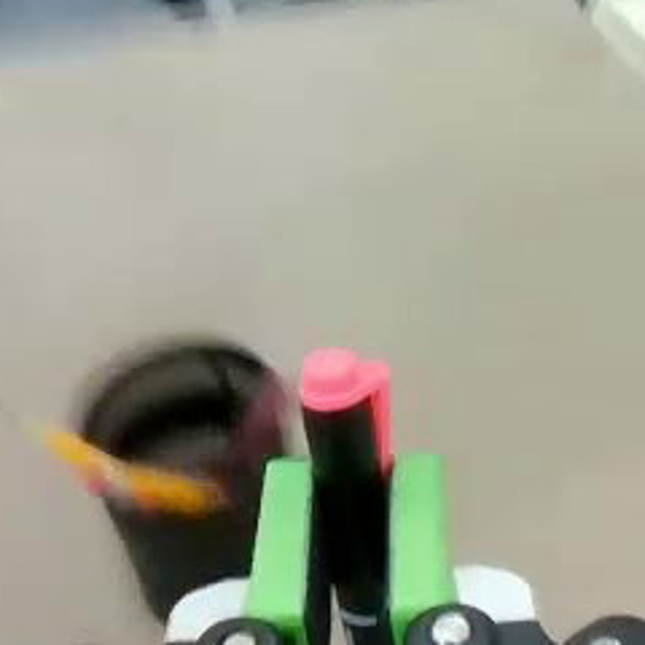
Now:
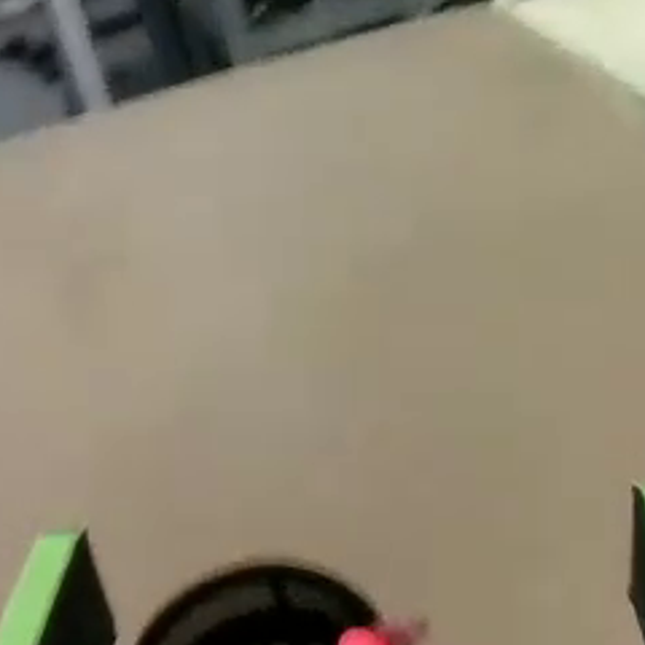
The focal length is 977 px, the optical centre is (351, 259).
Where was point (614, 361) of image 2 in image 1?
[572, 283]
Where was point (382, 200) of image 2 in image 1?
[415, 126]
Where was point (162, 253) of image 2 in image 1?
[220, 142]
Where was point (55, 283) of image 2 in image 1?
[125, 152]
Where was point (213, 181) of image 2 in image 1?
[277, 91]
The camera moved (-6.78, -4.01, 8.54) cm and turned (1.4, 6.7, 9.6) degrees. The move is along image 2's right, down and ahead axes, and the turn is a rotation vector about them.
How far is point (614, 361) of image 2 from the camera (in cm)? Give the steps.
In image 1: (572, 283)
Lens distortion: too large to triangulate
Estimated depth ≈ 47.8 cm
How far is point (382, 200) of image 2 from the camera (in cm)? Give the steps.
In image 1: (415, 126)
Lens distortion: small
Without the rotation = (415, 126) rotated by (-1.4, -6.7, -9.6) degrees = (280, 151)
Parallax in x = 280 - 382 = -102 px
Pixels from centre = 280 - 351 = -71 px
Depth = (focal length * move right - pixels from centre * move ahead) / parallax = (977 * (-6.78) - (-71) * 8.54) / (-102) = (-6624.06 - (-606.34)) / (-102) = -6017.72 / (-102) = 59.0 cm
